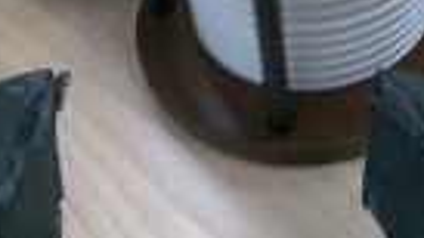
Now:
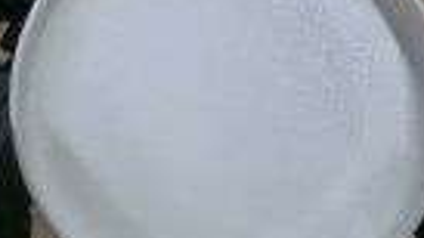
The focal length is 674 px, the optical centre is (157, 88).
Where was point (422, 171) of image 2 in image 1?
moved
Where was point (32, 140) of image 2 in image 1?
moved
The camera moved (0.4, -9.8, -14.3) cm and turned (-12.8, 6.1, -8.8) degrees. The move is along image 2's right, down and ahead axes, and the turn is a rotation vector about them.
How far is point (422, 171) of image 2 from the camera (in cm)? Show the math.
Match in image 1: it moved, so can't triangulate
Depth by eye ≈ 8.4 cm
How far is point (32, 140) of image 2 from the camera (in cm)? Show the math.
Match in image 1: it moved, so can't triangulate
Depth by eye ≈ 8.7 cm
